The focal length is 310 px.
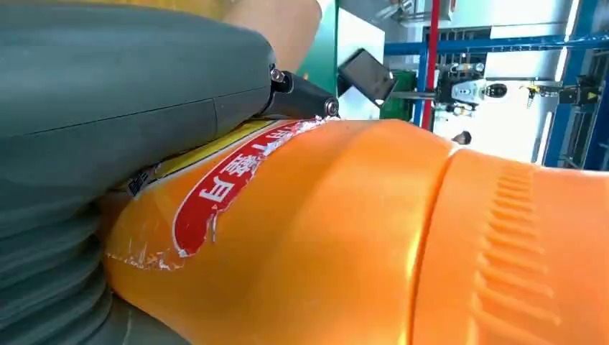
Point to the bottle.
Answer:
(360,230)

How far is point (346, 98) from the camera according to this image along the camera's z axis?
0.912 meters
